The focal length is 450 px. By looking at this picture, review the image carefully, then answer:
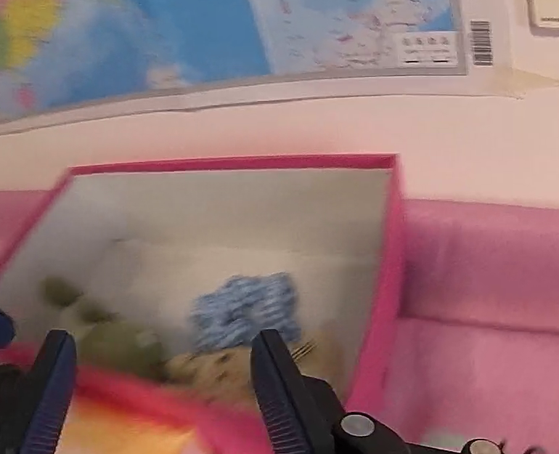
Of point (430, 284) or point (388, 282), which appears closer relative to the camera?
point (388, 282)

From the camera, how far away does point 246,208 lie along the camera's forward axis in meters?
0.340

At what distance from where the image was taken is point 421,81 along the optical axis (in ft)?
0.884

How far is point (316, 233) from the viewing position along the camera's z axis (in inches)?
13.25

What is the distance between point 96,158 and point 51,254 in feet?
0.394

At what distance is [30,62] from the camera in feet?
1.175

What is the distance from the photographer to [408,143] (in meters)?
0.302

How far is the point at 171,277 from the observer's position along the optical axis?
36.8 cm

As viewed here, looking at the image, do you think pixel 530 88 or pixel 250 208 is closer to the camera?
pixel 530 88

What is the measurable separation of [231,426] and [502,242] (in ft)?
0.713

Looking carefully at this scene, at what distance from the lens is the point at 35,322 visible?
31.6 centimetres

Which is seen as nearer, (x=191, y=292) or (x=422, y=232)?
(x=422, y=232)

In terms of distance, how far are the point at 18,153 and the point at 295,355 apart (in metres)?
0.415

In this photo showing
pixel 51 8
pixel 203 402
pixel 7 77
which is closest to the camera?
pixel 203 402

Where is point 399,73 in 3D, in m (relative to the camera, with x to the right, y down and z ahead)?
(0.082, -0.096, 0.271)

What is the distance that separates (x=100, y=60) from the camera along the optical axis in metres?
0.335

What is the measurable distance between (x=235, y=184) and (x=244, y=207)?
2.2 cm

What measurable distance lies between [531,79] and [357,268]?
0.183 meters

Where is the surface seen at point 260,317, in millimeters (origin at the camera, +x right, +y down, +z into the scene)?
(-12, 63, 309)

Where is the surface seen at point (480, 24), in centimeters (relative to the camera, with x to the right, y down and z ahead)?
(12.7, -11.6, 23.0)

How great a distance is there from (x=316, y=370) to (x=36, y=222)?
0.836 ft

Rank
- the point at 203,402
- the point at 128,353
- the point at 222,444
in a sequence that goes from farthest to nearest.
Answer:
the point at 128,353 → the point at 222,444 → the point at 203,402

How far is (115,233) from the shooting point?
0.413m
